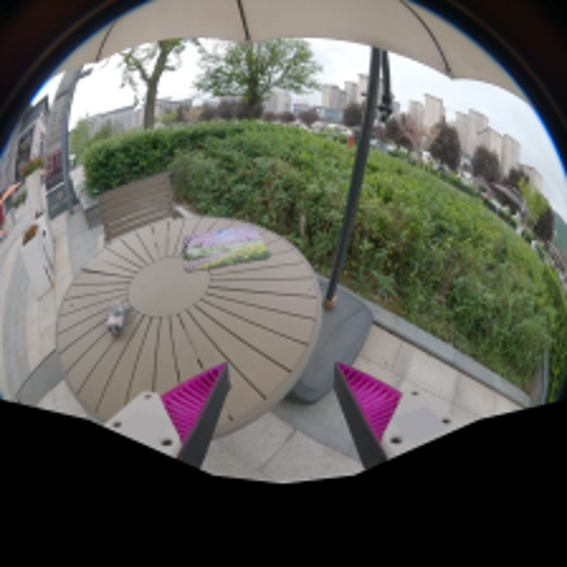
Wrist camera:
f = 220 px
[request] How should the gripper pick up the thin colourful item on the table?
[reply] Slide it to the table edge and pinch it gently there, so it doesn't crease.
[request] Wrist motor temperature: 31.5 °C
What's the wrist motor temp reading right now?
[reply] The wrist motor is reading 31.5 °C.
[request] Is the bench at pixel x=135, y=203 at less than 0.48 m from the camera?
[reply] No
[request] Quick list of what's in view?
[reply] Round slatted table, chair or bench, umbrella and pole, hedge, trees, buildings, gripper fingers
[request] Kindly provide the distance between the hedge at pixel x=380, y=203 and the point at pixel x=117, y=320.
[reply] Approximately 1.637 m
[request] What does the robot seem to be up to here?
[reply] It looks like the gripper is approaching an outdoor table to handle the small items on it.
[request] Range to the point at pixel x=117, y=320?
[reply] Approximately 0.403 m
